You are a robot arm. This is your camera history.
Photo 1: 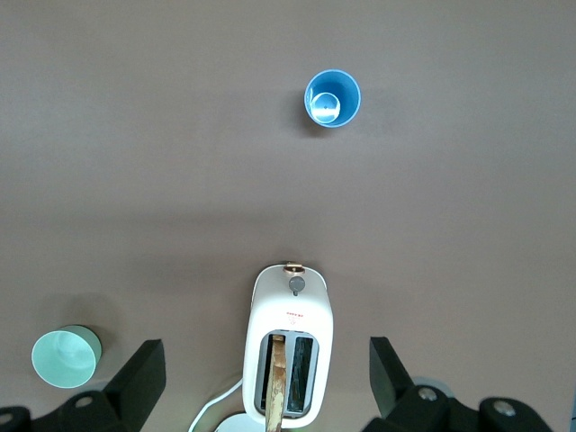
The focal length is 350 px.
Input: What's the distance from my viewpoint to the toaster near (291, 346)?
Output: 52.4 cm
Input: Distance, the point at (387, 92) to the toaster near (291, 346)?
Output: 45.5 cm
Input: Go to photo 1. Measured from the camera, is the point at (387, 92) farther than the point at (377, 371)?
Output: yes
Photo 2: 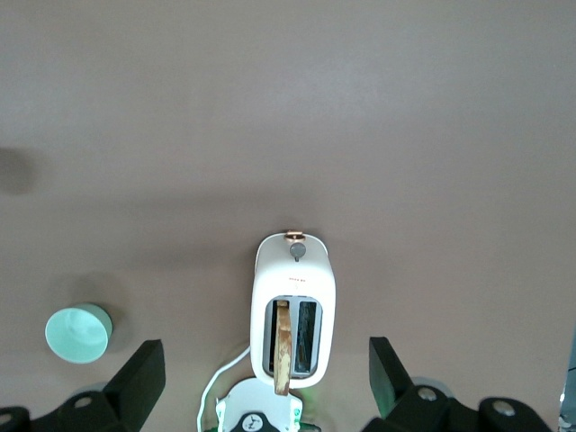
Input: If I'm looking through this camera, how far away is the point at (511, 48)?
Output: 58.7 cm
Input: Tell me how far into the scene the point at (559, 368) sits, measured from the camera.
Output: 74.9 cm
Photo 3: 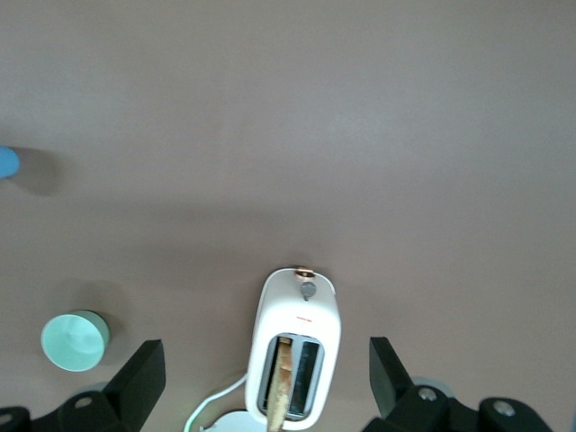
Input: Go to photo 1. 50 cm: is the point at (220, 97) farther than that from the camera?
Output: yes
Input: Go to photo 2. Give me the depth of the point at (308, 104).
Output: 61.1 cm
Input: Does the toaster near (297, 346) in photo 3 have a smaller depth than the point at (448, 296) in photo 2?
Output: yes
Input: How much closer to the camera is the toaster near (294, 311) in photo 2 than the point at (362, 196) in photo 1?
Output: 10.3 cm
